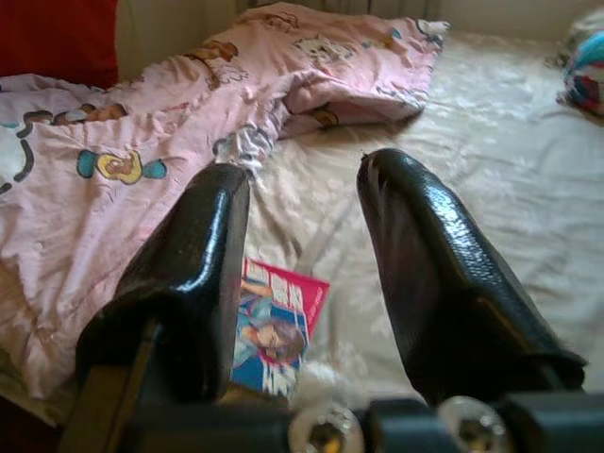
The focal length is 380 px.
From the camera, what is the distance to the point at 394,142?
2.514ft

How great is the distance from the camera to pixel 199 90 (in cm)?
84.9

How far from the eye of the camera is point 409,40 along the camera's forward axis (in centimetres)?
114.4

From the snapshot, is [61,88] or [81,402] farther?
[61,88]

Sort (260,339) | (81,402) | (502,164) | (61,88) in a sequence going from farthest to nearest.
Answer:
(61,88)
(502,164)
(260,339)
(81,402)

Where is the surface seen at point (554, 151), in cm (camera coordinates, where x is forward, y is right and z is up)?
(76.3, 51.6, 14.4)

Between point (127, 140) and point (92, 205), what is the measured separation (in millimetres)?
165

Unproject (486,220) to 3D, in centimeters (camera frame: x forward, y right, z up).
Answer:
(59.7, 29.4, 0.3)

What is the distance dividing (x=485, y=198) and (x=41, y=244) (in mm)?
672

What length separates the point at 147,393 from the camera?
0.201ft

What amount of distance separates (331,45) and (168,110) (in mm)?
616

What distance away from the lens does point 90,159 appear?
586 millimetres

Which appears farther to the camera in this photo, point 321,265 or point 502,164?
point 502,164

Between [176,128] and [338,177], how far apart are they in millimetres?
303

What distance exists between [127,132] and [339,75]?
542 millimetres

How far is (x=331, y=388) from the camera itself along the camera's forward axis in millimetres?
385

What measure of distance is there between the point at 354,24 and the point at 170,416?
1407mm

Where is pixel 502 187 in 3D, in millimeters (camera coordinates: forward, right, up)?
(665, 357, 62)

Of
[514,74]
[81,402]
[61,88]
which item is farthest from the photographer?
[514,74]

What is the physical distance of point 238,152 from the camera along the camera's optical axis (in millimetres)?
633

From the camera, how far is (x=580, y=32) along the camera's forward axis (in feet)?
3.451

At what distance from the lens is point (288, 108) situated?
2.430 feet
